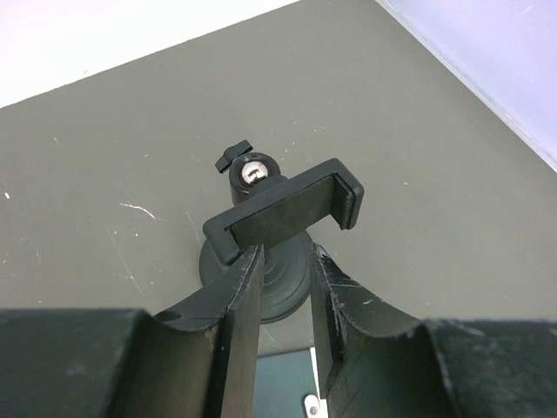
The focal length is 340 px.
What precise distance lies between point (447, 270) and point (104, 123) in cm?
40.9

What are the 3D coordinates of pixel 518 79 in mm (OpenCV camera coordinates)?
(311, -172, 444)

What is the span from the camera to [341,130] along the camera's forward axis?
406 mm

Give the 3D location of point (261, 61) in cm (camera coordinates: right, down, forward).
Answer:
(-2.8, -19.5, 44.5)

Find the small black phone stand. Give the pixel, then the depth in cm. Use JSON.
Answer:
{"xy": [283, 212], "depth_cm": 15.7}

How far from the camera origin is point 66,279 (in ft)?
1.03

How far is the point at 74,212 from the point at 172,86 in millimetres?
188

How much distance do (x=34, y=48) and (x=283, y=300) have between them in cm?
39.8

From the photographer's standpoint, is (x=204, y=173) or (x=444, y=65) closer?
(x=204, y=173)

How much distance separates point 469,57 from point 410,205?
0.27 m

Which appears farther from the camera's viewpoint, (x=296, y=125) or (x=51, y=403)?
(x=296, y=125)

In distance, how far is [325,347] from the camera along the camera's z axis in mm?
86

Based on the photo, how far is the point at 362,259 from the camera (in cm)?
34.1

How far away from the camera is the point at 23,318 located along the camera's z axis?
0.114 feet

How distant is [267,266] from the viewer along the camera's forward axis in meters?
0.31

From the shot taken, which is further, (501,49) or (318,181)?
(501,49)

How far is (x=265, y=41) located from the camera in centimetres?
46.2

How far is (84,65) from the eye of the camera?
42.2 centimetres
